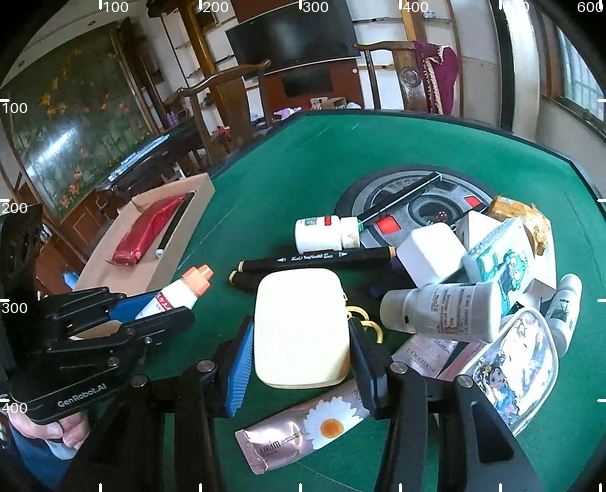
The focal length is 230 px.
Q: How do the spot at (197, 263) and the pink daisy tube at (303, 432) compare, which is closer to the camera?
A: The pink daisy tube at (303, 432).
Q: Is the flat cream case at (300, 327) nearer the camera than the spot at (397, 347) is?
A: Yes.
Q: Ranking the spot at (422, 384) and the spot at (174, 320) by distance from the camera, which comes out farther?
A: The spot at (174, 320).
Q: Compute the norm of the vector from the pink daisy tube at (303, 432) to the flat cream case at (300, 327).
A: Approximately 0.073 meters.
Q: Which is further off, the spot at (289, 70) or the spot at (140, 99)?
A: The spot at (140, 99).
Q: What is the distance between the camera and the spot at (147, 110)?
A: Approximately 2.138 meters.
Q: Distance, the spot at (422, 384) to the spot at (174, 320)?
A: Approximately 0.138 meters.
